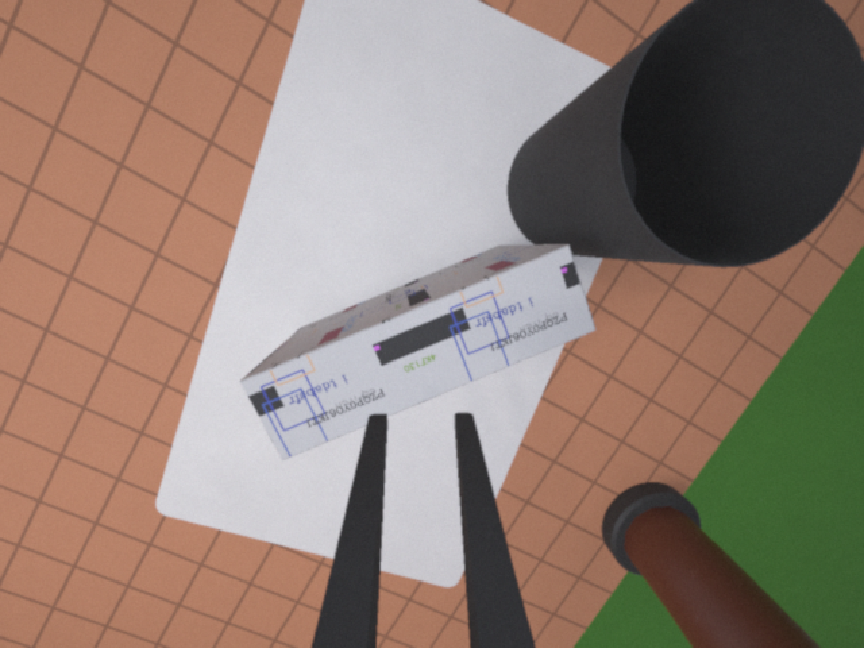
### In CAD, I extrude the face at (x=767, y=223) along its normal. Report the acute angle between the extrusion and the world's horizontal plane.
Roughly 0°.

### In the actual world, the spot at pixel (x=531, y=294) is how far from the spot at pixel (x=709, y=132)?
Roughly 16.2 cm.

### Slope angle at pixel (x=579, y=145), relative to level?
Roughly 89°.

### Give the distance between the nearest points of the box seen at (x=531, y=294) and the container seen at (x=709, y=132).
Roughly 1.8 cm.

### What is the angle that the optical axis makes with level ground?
Roughly 78°.

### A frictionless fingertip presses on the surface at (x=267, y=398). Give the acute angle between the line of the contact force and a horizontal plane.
Roughly 90°.

